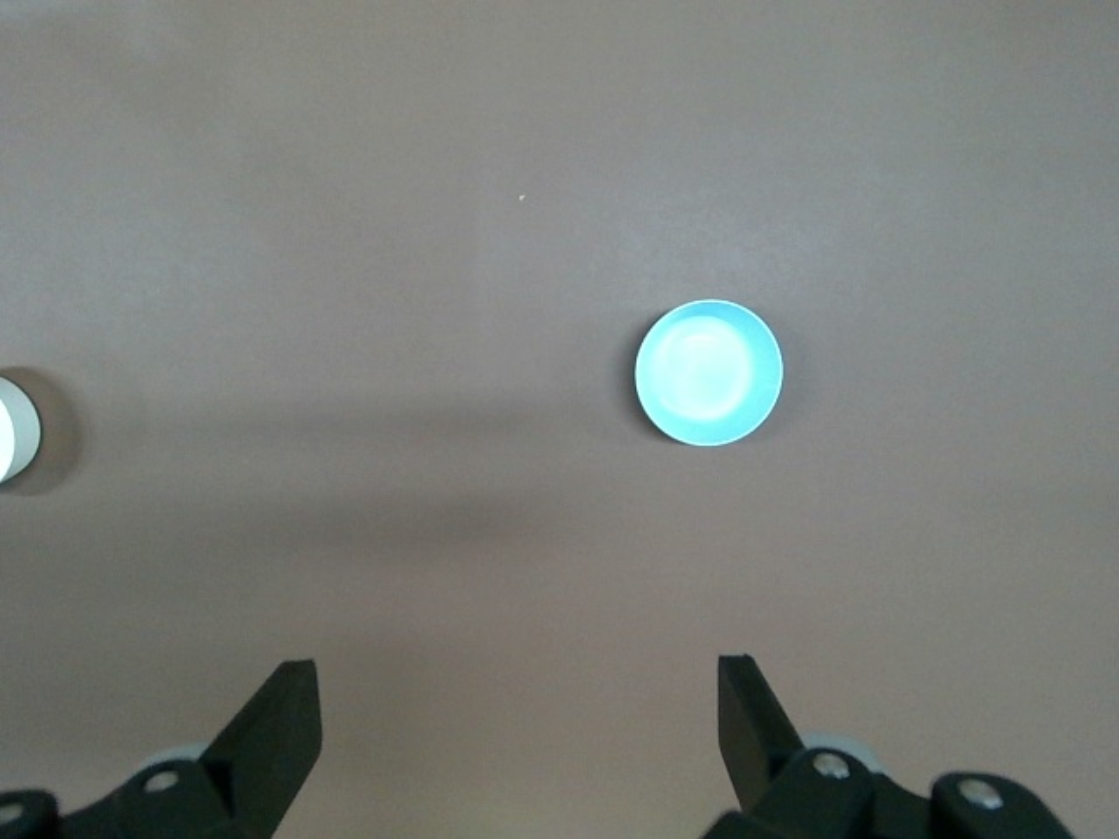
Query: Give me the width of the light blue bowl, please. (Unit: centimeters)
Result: around 12.2 cm
